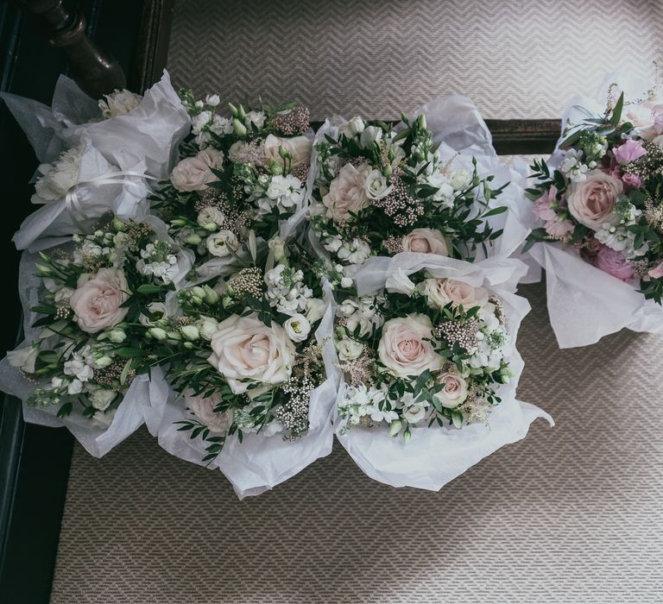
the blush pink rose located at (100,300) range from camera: 0.990 m
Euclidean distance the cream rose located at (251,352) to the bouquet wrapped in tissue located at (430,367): 0.188 m
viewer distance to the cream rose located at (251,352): 0.955 m
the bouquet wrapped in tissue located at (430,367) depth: 0.976 m
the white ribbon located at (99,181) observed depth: 1.039 m
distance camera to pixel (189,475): 1.194 m
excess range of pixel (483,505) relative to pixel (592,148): 0.161 m
